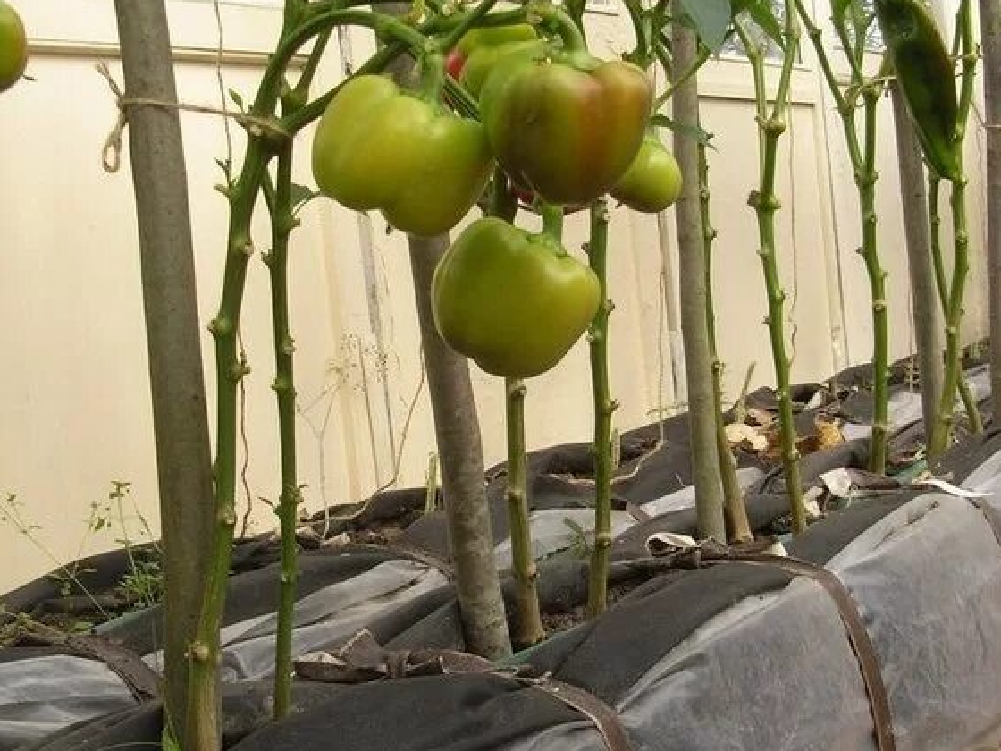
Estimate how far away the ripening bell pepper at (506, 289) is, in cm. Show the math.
Edges: (444, 252), (575, 345)
Real size ~ 7.5 cm
Size in the image = sqrt((575 - 444)**2 + (345 - 252)**2) = 161 px
Focal length ~ 1480 px
Depth = focal length * real size / size in the image = 1480 * 7.5 / 161 = 68.9 cm
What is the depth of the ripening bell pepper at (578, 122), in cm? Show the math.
Edges: (479, 109), (653, 109)
Real size ~ 7.2 cm
Size in the image = 653 - 479 = 174 px
Depth = focal length * real size / size in the image = 1480 * 7.2 / 174 = 61.2 cm
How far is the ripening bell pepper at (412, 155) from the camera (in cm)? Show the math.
Edges: (318, 120), (481, 197)
Real size ~ 7.7 cm
Size in the image = sqrt((481 - 318)**2 + (197 - 120)**2) = 180 px
Depth = focal length * real size / size in the image = 1480 * 7.7 / 180 = 63.3 cm
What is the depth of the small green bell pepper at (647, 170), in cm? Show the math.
Edges: (662, 141), (620, 205)
Real size ~ 4.7 cm
Size in the image = sqrt((662 - 620)**2 + (205 - 141)**2) = 77 px
Depth = focal length * real size / size in the image = 1480 * 4.7 / 77 = 90.3 cm
